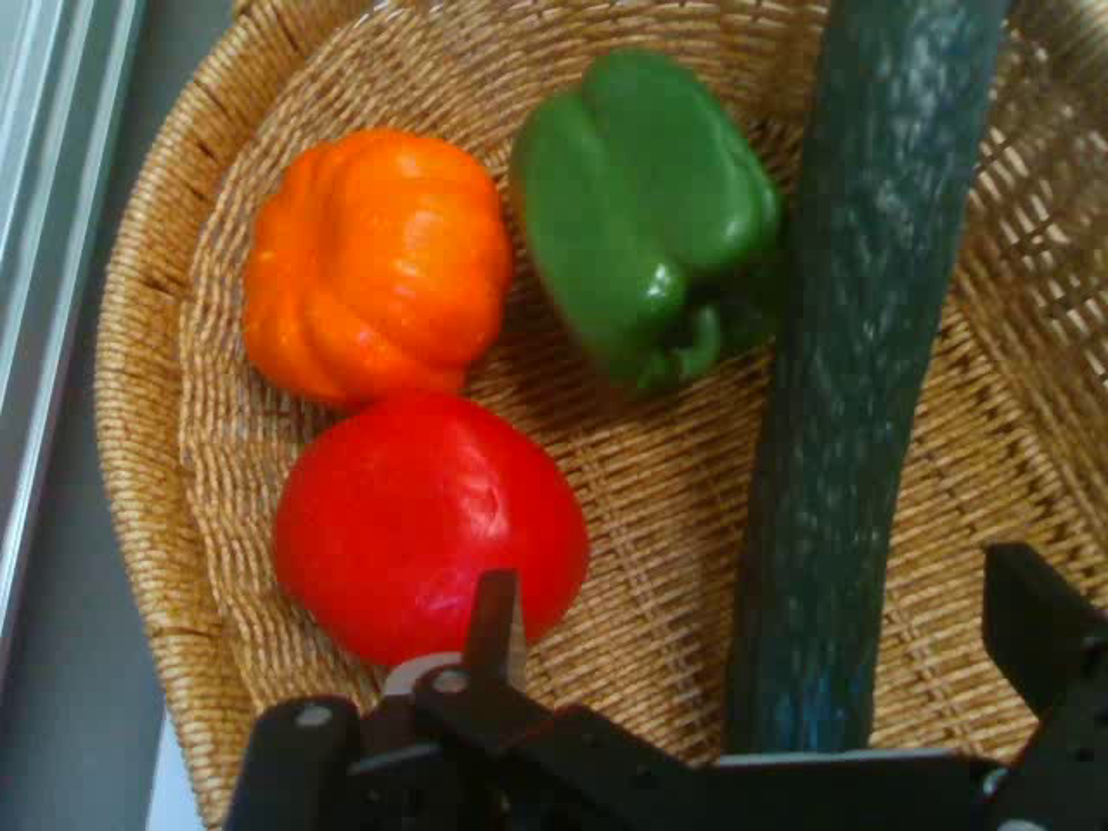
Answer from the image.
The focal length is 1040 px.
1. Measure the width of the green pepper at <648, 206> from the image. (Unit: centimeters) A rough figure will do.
approx. 6 centimeters
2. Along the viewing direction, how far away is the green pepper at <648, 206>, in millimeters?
approx. 259 millimeters
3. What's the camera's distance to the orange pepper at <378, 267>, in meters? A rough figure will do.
approx. 0.27 meters
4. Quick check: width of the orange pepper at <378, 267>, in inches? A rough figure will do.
approx. 3 inches
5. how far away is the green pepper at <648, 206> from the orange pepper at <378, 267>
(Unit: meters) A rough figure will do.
approx. 0.07 meters
